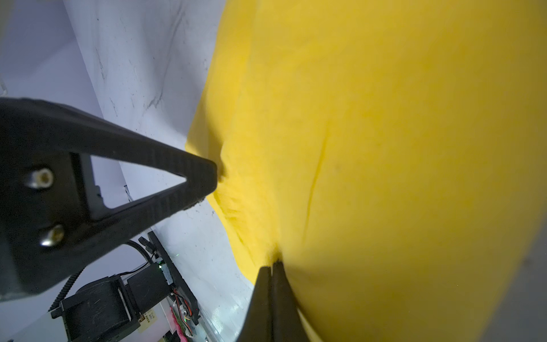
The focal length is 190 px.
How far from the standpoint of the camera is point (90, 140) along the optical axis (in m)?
0.072

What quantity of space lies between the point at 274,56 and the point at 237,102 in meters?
0.025

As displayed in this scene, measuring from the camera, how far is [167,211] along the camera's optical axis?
9.2cm

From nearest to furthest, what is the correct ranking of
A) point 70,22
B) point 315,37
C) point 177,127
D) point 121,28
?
point 315,37
point 177,127
point 121,28
point 70,22

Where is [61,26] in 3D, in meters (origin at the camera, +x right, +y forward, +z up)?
(-0.404, 0.370, 0.252)

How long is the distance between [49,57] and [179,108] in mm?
471

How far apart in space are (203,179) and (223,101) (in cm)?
3.7

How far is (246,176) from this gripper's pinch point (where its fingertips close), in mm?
47

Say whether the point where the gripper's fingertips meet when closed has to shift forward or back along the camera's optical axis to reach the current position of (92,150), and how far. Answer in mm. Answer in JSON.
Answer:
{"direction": "back", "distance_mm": 22}

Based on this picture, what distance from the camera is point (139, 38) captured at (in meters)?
0.140

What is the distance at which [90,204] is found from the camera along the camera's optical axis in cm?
9.1

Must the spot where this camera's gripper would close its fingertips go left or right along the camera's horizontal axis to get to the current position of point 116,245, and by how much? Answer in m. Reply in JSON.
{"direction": "left", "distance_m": 0.065}

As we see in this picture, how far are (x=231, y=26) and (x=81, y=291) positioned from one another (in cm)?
39.3

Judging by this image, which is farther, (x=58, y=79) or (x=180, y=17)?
(x=58, y=79)

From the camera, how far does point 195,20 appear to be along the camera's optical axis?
0.087 metres

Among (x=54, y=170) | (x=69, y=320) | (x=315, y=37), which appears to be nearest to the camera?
(x=315, y=37)

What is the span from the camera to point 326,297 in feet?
0.245

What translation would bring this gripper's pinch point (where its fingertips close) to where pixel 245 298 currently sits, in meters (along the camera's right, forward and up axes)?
(-0.018, 0.056, -0.047)

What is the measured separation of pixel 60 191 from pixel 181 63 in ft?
0.258

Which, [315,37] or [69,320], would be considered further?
[69,320]

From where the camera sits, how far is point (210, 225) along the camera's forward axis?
156mm

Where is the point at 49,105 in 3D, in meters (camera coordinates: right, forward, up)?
(-0.090, 0.078, 0.023)

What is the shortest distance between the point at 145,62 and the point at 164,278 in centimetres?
33.8

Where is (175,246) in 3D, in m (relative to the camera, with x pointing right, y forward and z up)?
(-0.142, 0.286, -0.114)

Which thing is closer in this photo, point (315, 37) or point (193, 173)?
point (315, 37)

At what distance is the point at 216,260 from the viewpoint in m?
0.174

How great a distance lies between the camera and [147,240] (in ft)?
1.314
